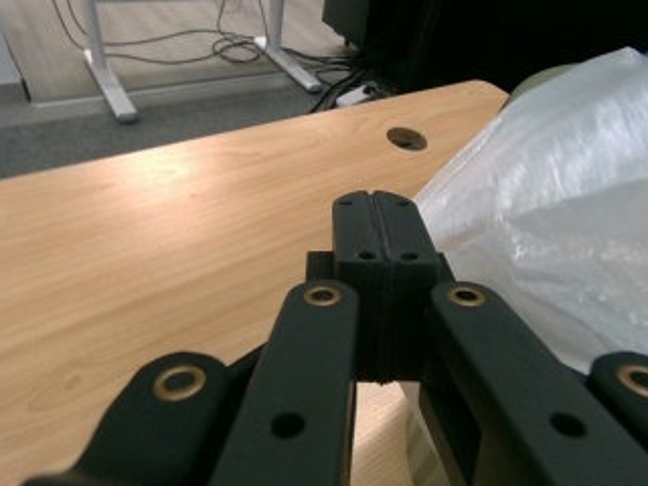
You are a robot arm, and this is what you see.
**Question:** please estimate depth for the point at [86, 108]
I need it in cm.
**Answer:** 153.1

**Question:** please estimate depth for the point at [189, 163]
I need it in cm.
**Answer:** 41.6

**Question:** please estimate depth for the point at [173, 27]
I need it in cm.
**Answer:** 209.9

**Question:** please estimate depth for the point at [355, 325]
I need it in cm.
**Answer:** 7.0

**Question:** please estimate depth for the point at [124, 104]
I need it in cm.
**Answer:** 152.1

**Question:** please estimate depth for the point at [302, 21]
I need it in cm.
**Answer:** 240.4

